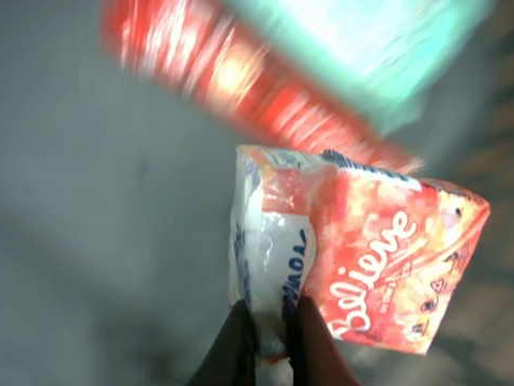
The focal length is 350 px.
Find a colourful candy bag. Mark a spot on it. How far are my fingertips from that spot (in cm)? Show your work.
Where the fingertips would meet: at (275, 316), depth ≈ 9.5 cm
Colourful candy bag: at (177, 39), depth ≈ 13.9 cm
Forward = object depth - fingertip depth = 13.9 - 9.5 = 4.4 cm
Right of the fingertips ≈ -4.0 cm
Down from the fingertips ≈ -9.6 cm
Distance = √(forward² + right² + down²) = √(4.4² + (-4.0)² + (-9.6)²) = 11.3 cm
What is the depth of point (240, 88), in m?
0.149
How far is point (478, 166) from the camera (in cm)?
17.4
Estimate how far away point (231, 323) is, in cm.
7.7
